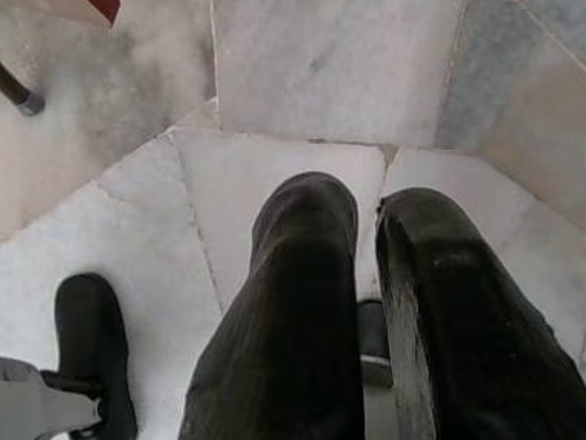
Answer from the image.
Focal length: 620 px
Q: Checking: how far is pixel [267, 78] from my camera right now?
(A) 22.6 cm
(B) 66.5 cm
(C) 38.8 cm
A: (B)
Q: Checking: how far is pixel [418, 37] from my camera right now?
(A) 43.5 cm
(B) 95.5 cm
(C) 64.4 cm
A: (C)
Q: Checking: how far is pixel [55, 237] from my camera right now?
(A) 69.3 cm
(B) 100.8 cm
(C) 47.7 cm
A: (A)
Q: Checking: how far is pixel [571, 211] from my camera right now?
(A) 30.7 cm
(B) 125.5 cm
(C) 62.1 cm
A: (C)
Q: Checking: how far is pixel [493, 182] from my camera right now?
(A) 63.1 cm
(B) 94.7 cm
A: (A)
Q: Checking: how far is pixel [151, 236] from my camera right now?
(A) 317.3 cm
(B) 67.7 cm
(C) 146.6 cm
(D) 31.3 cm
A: (B)
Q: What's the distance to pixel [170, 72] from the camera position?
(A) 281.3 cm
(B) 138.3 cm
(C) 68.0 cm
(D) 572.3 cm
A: (C)
